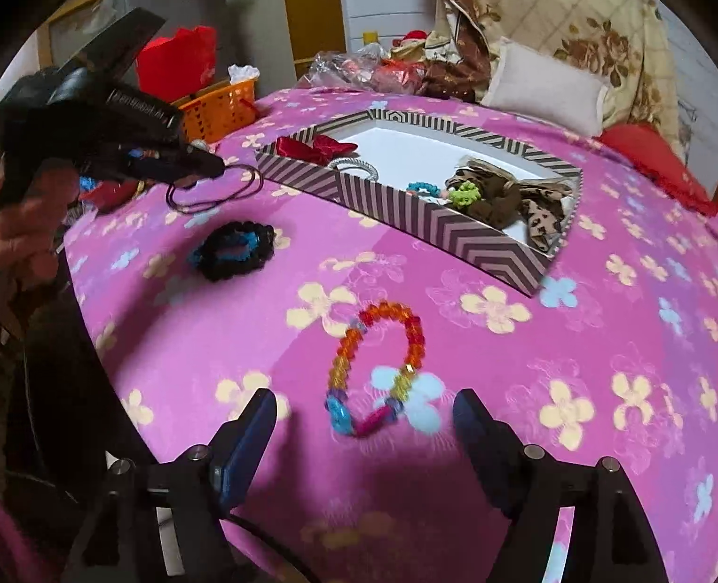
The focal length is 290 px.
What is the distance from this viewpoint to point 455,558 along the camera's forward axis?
8.0cm

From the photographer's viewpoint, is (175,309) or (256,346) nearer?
(256,346)

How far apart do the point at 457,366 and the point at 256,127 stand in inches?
25.88

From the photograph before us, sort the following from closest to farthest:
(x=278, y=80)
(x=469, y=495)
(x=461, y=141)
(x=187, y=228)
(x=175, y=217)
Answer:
(x=469, y=495)
(x=187, y=228)
(x=175, y=217)
(x=461, y=141)
(x=278, y=80)

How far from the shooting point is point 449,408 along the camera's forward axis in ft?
0.433

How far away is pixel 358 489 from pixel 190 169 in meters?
0.215

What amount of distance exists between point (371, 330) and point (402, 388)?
0.040 m

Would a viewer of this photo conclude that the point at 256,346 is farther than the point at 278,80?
No

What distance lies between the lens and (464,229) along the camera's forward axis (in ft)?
0.591

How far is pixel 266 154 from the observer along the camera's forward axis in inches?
11.37

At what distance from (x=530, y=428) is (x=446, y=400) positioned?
0.049 metres

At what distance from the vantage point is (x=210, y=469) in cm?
6.2

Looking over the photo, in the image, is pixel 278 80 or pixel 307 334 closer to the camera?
pixel 307 334

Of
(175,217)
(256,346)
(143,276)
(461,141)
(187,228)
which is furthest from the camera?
(461,141)

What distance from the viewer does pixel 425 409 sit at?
13.3 centimetres

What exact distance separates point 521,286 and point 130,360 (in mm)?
288

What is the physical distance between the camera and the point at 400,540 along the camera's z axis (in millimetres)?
90

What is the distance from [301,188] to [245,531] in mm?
294

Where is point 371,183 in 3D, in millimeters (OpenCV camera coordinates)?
(9, -83, 214)

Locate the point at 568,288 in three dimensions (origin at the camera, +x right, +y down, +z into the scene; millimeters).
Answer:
(158, -6, 178)

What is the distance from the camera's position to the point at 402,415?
0.132m

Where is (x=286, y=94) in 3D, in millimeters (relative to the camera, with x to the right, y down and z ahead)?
(-225, -623, 736)

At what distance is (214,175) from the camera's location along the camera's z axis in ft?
0.596
